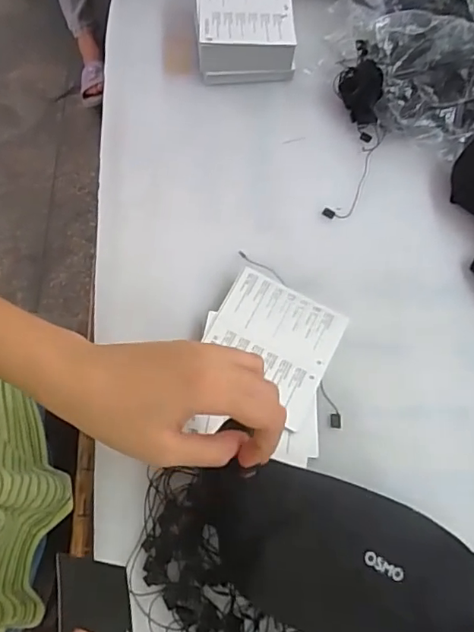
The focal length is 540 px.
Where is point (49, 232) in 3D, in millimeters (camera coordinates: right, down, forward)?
(-480, -215, 1321)

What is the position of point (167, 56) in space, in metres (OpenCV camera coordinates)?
(-0.074, -0.271, 0.543)

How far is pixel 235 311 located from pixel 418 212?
193 mm

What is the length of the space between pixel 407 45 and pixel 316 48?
10.3 cm

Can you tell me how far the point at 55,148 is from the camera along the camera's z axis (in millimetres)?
1357

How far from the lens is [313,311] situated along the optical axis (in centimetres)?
44.0

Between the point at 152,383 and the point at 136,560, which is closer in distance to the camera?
the point at 152,383

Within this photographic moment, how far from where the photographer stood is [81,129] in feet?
4.525

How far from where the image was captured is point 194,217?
481 mm

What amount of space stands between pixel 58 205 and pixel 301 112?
3.194 feet

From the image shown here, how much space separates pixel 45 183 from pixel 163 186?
990 mm

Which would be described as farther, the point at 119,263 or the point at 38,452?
the point at 119,263

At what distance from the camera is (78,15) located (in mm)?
1401

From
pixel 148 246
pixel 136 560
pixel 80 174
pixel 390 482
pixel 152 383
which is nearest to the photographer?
pixel 152 383

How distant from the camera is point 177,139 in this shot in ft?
1.677

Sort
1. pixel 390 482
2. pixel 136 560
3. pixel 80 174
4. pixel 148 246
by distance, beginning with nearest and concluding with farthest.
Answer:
pixel 136 560
pixel 390 482
pixel 148 246
pixel 80 174

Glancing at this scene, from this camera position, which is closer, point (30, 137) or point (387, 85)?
point (387, 85)

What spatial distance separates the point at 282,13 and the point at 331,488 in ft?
1.402

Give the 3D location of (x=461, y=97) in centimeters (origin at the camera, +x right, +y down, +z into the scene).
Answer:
(19.2, -19.4, 49.8)

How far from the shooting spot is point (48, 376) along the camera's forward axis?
0.989 feet

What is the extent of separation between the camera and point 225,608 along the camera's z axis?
37.0 centimetres

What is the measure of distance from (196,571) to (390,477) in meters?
0.154

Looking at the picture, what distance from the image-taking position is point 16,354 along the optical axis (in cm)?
30.7
